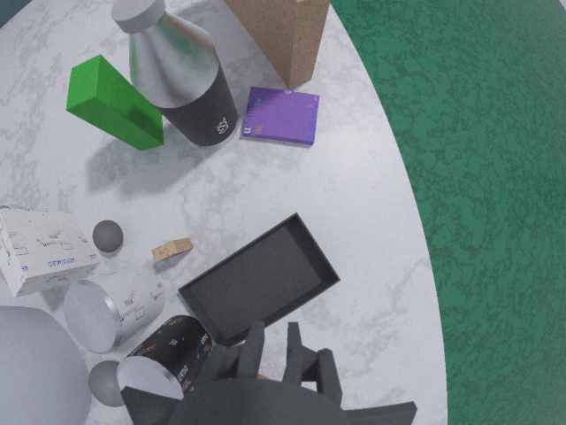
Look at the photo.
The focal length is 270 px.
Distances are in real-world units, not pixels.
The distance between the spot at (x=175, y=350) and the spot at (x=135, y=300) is 6.2 centimeters.
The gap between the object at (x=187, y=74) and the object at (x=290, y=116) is 0.8 centimeters.
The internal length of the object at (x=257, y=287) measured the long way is 14.9 centimeters.
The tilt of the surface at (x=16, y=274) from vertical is 90 deg.
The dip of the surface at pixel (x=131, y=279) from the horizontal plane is 90 deg.
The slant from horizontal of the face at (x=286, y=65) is 90 deg.
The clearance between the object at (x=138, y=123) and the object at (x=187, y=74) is 3.1 centimeters.
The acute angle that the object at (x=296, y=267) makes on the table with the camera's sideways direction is 33 deg.
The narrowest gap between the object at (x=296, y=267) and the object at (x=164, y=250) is 3.0 centimeters.
